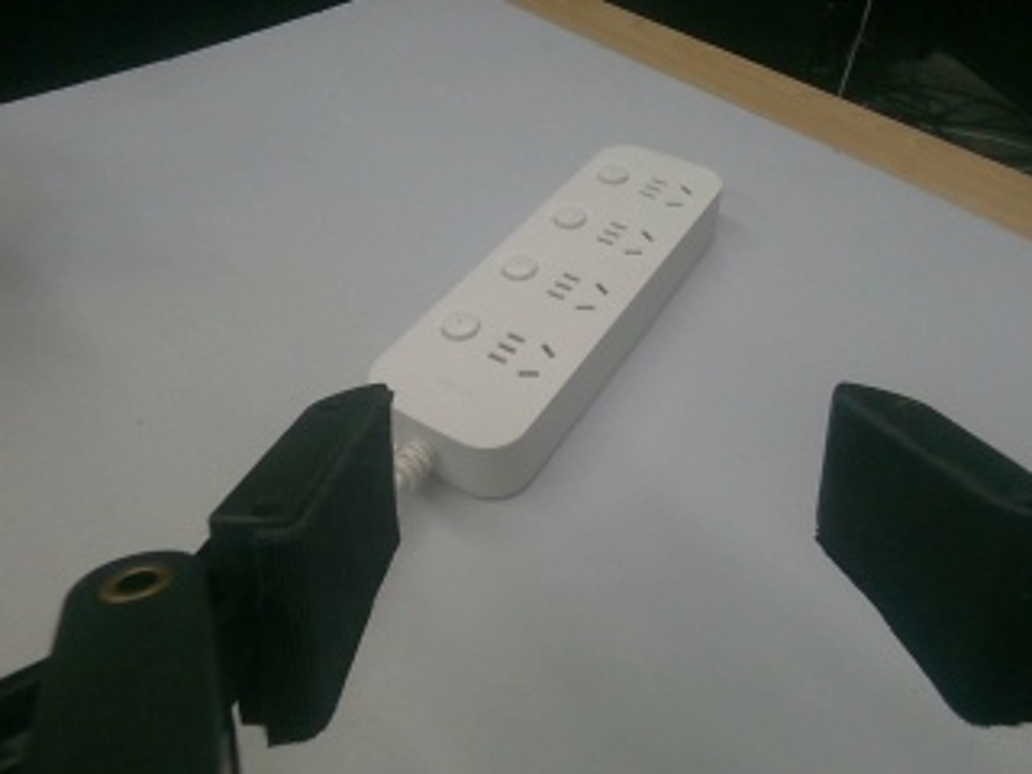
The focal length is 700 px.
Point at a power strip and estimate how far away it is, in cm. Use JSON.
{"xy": [495, 372], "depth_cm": 26.1}
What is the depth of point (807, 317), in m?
0.327
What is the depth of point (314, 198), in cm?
39.3
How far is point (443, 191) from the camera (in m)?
0.397
